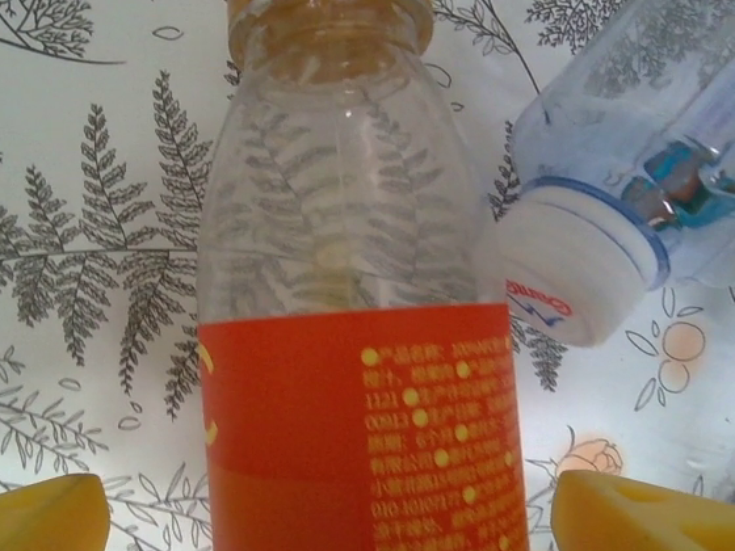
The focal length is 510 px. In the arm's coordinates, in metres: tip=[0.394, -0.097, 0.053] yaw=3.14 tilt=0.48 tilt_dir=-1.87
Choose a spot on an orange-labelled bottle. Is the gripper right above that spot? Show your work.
Orange-labelled bottle: at (355, 428)
Where the gripper would land: (329, 496)
Offset right in the image: about 0.000 m
Offset up in the image: about 0.018 m
Image right, in the arm's axes = (cos(yaw), sin(yaw)) = (cos(3.14), sin(3.14)) = (-1.000, 0.002)
Image up, in the arm's axes = (-sin(yaw), cos(yaw)) = (-0.002, -1.000)
Move = offset right * image right + offset up * image up = 0.000 * (-1.000, 0.002) + 0.018 * (-0.002, -1.000) = (0.000, -0.018) m
New position = tip + move = (0.394, -0.097) + (0.000, -0.018) = (0.394, -0.115) m
Length of the move = sqrt(0.000^2 + (-0.018)^2) = 0.018 m
Lined up (within 0.02 m)? 0.018 < 0.02, so yes
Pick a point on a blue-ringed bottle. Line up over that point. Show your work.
Blue-ringed bottle: at (610, 217)
Where the gripper would land: (329, 496)
Offset right in the image: about 0.052 m
Offset up in the image: about 0.051 m
Image right, in the arm's axes = (cos(yaw), sin(yaw)) = (cos(3.14), sin(3.14)) = (-1.000, 0.002)
Image up, in the arm's axes = (-sin(yaw), cos(yaw)) = (-0.002, -1.000)
Move = offset right * image right + offset up * image up = 0.052 * (-1.000, 0.002) + 0.051 * (-0.002, -1.000) = (-0.052, -0.051) m
New position = tip + move = (0.394, -0.097) + (-0.052, -0.051) = (0.342, -0.148) m
Length of the move = sqrt((-0.052)^2 + (-0.051)^2) = 0.073 m
Already lined up (within 0.02 m)? 0.073 >= 0.02, so no
